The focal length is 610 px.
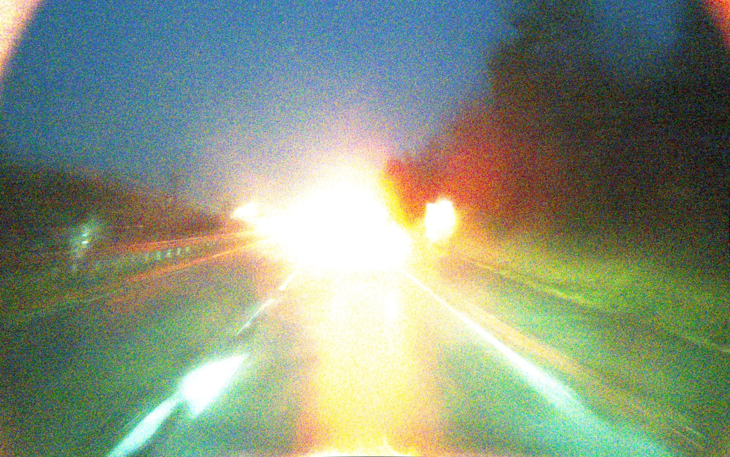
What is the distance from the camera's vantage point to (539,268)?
18.7m

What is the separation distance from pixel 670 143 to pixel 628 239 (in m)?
2.82

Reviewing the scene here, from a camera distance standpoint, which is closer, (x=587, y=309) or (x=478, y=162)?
(x=587, y=309)

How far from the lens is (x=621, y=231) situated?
17.8 metres

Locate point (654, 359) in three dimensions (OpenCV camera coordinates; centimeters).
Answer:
(303, 137, 657)

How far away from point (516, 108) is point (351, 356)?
23.2 metres

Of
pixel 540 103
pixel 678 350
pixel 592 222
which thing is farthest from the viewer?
pixel 540 103

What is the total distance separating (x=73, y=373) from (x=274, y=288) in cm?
801

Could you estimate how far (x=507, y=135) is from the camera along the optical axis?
3337cm

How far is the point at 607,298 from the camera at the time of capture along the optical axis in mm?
11886

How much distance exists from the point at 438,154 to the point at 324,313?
30.7m

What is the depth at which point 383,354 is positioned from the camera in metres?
7.28

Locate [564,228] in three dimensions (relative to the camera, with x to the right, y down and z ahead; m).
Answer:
(7.14, 0.12, 22.66)

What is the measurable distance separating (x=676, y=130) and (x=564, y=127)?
9.96m

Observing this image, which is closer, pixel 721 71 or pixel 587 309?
pixel 587 309

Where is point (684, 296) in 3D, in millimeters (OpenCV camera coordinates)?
(5674, 1243, 11119)

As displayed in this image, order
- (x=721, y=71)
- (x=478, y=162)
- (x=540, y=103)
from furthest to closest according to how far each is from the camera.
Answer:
(x=478, y=162)
(x=540, y=103)
(x=721, y=71)

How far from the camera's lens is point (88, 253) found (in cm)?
1383

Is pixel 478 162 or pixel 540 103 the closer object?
pixel 540 103

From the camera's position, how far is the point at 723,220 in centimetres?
1423

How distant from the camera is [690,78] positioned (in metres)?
16.5

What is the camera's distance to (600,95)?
63.3 feet

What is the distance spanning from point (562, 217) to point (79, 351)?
20642 millimetres
